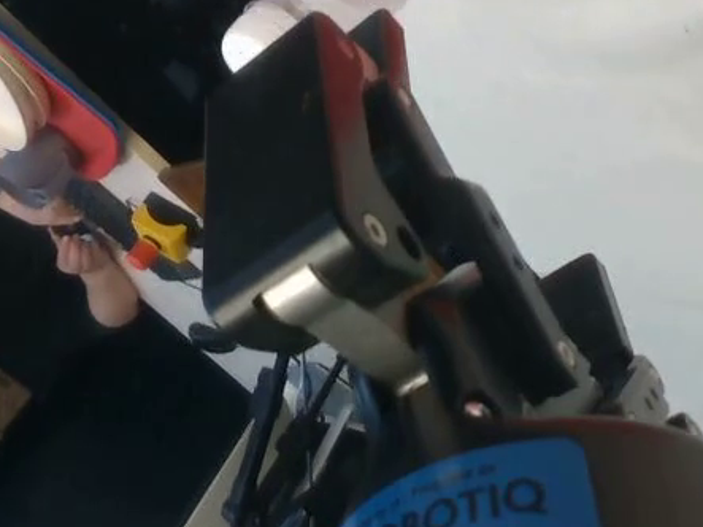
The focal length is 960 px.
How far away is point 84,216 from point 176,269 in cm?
18.0

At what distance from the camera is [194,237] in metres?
1.42

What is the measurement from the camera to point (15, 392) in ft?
11.21

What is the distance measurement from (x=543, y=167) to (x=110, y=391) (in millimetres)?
2670

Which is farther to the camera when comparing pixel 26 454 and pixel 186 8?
pixel 26 454

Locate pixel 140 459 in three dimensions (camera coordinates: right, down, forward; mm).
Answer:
(-627, 583, 2866)

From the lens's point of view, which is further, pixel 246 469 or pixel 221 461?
pixel 221 461

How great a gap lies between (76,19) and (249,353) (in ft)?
2.59

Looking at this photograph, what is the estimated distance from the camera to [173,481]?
8.871 feet

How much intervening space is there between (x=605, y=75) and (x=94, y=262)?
1.26 m

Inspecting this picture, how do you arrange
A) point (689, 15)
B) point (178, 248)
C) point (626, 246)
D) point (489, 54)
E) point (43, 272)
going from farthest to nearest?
point (43, 272)
point (178, 248)
point (626, 246)
point (489, 54)
point (689, 15)

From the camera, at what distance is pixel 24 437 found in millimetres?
3370

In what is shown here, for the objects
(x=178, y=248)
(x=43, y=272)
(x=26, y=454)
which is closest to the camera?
(x=178, y=248)

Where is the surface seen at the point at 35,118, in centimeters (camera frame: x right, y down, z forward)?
(-41.0, -18.8, 126.8)

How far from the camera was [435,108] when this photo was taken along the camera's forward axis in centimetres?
74.7

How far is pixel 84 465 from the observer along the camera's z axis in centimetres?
301.8

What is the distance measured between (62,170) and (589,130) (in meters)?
0.90

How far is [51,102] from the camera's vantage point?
129.7 centimetres

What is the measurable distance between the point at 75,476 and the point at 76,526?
213mm

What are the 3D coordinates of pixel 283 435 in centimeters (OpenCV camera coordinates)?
(-9.3, 23.5, 130.9)

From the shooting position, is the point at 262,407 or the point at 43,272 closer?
the point at 262,407

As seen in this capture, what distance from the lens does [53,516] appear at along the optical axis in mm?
2942

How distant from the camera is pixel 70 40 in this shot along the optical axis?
200.3cm
